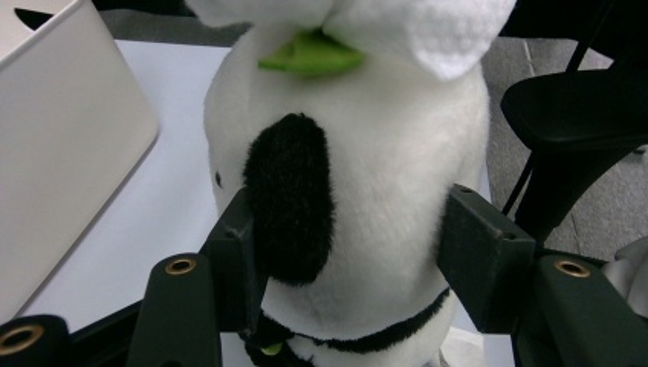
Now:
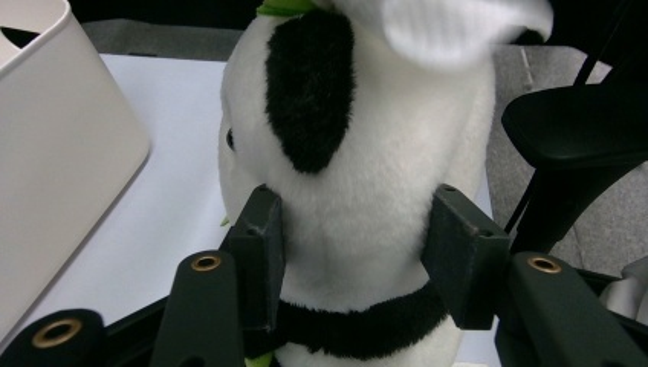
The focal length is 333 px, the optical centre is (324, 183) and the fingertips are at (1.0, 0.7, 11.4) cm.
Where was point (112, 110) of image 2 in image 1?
[124, 94]
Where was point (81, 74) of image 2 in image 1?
[95, 57]
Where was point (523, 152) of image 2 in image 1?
[521, 135]
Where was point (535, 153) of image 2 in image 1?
[533, 136]
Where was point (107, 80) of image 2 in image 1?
[121, 66]
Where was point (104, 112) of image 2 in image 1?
[116, 96]
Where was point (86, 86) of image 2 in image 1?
[99, 70]
